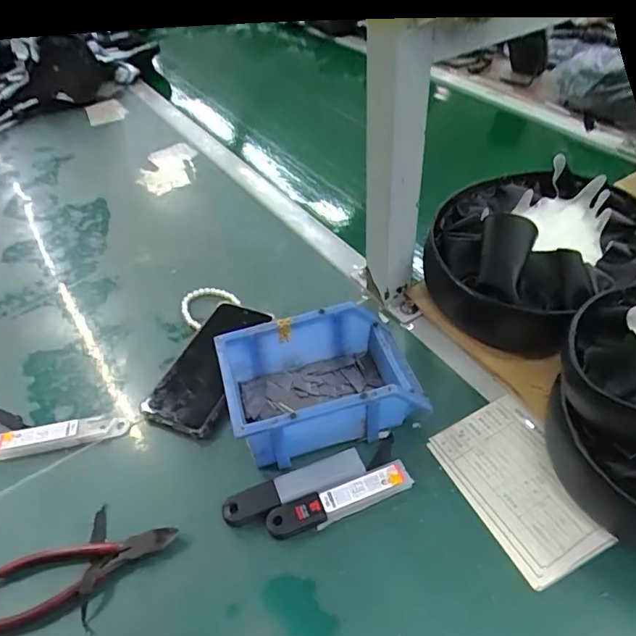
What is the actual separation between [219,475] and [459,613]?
229 millimetres

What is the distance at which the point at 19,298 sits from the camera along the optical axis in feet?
2.23

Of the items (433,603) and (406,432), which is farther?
(406,432)

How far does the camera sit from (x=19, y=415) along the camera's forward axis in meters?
0.54

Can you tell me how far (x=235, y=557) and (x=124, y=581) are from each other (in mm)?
91

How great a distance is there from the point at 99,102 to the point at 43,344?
0.67m

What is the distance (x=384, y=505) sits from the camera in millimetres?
441

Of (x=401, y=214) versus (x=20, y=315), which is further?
(x=20, y=315)

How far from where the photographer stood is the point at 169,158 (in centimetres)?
102.4

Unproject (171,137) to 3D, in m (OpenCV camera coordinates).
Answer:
(-0.286, -0.352, 1.001)

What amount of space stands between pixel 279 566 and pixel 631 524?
276 mm

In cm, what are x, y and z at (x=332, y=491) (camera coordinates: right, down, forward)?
(1.2, 15.2, 44.2)

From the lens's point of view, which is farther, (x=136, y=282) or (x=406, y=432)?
(x=136, y=282)

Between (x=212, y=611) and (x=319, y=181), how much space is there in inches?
25.40

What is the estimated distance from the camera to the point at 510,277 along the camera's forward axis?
510 mm

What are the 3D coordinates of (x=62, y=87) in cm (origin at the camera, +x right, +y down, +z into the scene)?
(-52.6, -47.5, 106.6)

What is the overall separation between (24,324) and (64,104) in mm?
680

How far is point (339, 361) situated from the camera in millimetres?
546

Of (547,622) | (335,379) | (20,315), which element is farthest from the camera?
(20,315)

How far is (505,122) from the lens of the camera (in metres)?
1.12

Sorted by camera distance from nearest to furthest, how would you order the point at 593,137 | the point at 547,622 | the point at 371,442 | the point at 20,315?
1. the point at 547,622
2. the point at 371,442
3. the point at 20,315
4. the point at 593,137

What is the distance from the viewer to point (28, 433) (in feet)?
1.67

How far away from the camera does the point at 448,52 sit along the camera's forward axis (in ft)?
1.50
